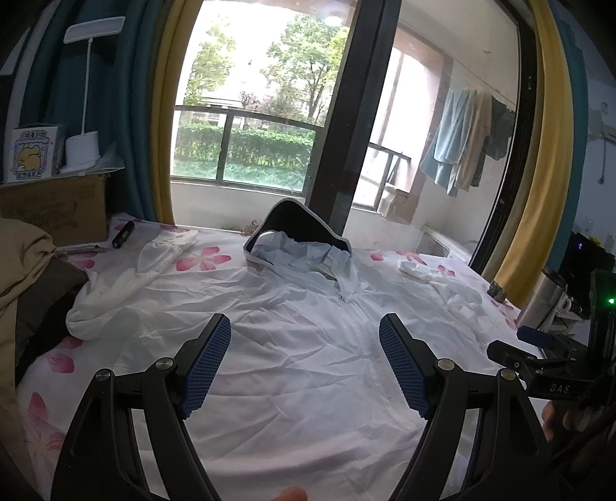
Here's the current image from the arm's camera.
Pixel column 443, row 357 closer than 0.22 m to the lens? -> no
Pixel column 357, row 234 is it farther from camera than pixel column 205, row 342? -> yes
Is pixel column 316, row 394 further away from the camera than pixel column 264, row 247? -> no
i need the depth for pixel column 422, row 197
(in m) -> approximately 2.075 m
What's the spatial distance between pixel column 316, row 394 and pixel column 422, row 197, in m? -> approximately 2.288 m
